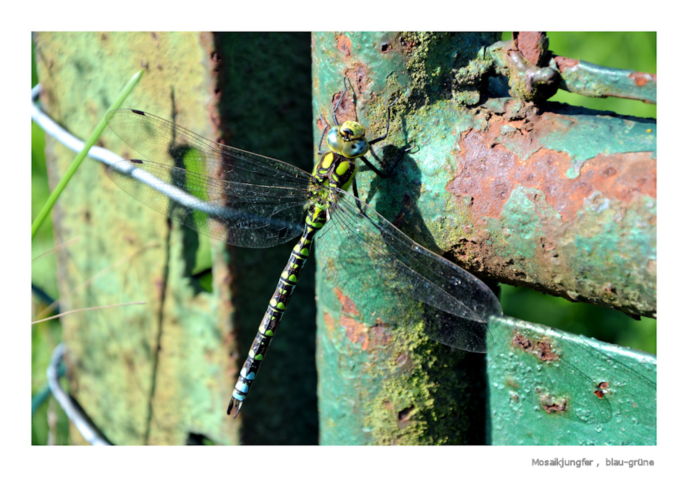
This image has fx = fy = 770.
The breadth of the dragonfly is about 11cm.
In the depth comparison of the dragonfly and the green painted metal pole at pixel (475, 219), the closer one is the green painted metal pole.
